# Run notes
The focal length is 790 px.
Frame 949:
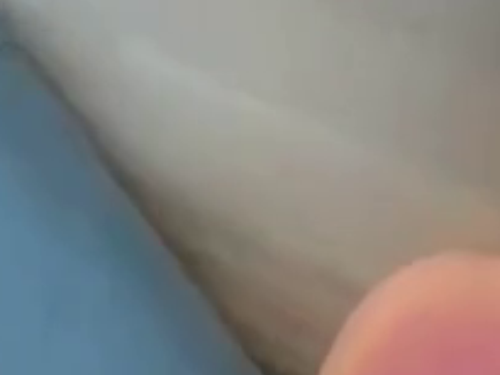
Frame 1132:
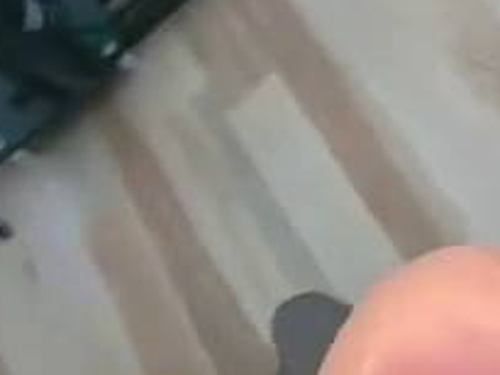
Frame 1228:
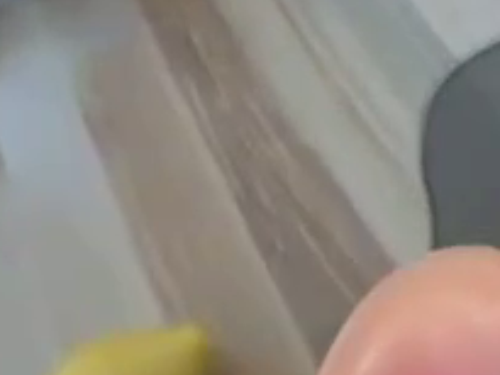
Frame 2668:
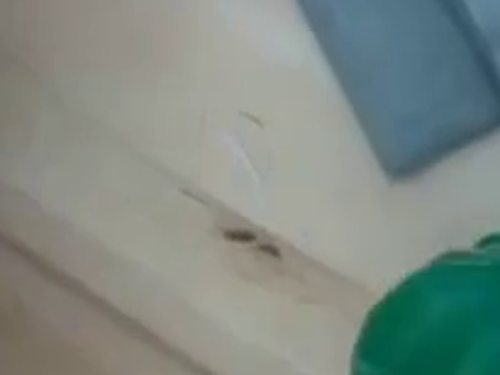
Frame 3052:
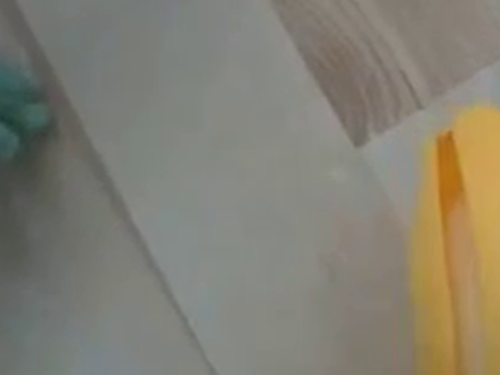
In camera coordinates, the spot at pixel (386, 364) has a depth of 13.6cm.
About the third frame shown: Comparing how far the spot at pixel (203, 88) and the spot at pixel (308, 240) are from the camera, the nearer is the spot at pixel (308, 240).
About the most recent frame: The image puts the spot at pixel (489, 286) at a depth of 10.5cm.
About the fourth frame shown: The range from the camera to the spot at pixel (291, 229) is 14.0cm.
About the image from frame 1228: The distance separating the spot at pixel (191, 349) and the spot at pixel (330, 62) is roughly 10.8cm.
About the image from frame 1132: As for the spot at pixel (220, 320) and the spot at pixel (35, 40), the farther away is the spot at pixel (35, 40).
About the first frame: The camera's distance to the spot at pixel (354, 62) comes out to 12.9cm.
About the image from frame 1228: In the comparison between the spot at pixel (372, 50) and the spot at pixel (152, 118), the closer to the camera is the spot at pixel (372, 50).
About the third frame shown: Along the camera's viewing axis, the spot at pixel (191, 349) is 23.4cm out.
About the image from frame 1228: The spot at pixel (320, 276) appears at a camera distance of 24.4cm.
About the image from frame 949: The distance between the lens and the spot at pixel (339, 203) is 13.3cm.
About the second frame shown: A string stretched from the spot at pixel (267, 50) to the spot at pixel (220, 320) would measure 18.5cm.
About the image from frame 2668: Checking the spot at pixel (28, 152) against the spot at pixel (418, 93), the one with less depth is the spot at pixel (418, 93).
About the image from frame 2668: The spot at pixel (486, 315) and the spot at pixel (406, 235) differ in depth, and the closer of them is the spot at pixel (486, 315).
